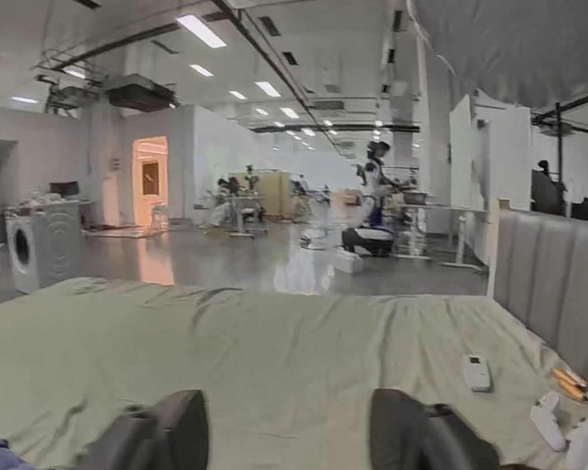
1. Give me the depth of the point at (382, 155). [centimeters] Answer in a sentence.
The camera is 431 centimetres from the point at (382, 155).
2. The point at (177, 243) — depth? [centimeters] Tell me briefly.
551 centimetres or so.
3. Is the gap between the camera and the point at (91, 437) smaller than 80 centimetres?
Yes.
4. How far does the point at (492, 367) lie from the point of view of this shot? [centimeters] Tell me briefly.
Roughly 63 centimetres from the viewpoint.
